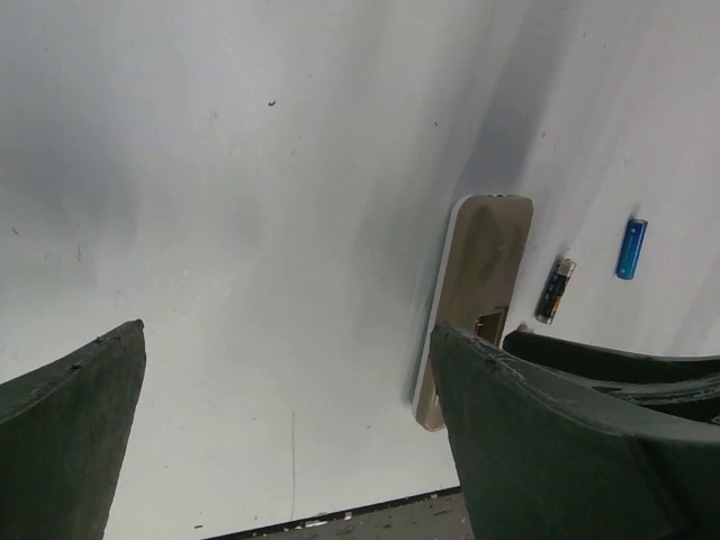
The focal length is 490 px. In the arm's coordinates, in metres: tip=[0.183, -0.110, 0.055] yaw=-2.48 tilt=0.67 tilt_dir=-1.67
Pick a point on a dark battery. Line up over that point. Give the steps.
Dark battery: pixel (565, 264)
Where the gripper would land: (227, 275)
Gap right in the picture ≈ 0.220 m
Gap up in the picture ≈ -0.038 m, after correcting for the viewing angle (in raw pixels, the point is above the landing spot)
Picture right, in the arm's axes = (cos(yaw), sin(yaw)) = (cos(-2.48), sin(-2.48)) = (-0.789, -0.614)
Picture up, in the arm's axes = (-sin(yaw), cos(yaw)) = (0.614, -0.789)
Move = gap right · picture right + gap up · picture up = 0.220 · (-0.789, -0.614) + (-0.038) · (0.614, -0.789) = (-0.197, -0.105) m
Goal = tip + move = (0.183, -0.110) + (-0.197, -0.105) = (-0.014, -0.215) m
Length of the move = √((-0.197)² + (-0.105)²) = 0.223 m
Lined up before the move (within 0.02 m)? 0.223 ≥ 0.02, so no
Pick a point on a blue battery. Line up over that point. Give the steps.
Blue battery: pixel (635, 233)
Where the gripper would land: (227, 275)
Gap right in the picture ≈ 0.293 m
Gap up in the picture ≈ -0.031 m, after correcting for the viewing angle (in raw pixels, the point is above the landing spot)
Picture right, in the arm's axes = (cos(yaw), sin(yaw)) = (cos(-2.48), sin(-2.48)) = (-0.789, -0.614)
Picture up, in the arm's axes = (-sin(yaw), cos(yaw)) = (0.614, -0.789)
Move = gap right · picture right + gap up · picture up = 0.293 · (-0.789, -0.614) + (-0.031) · (0.614, -0.789) = (-0.250, -0.155) m
Goal = tip + move = (0.183, -0.110) + (-0.250, -0.155) = (-0.067, -0.265) m
Length of the move = √((-0.250)² + (-0.155)²) = 0.294 m
Lined up before the move (within 0.02 m)? 0.294 ≥ 0.02, so no
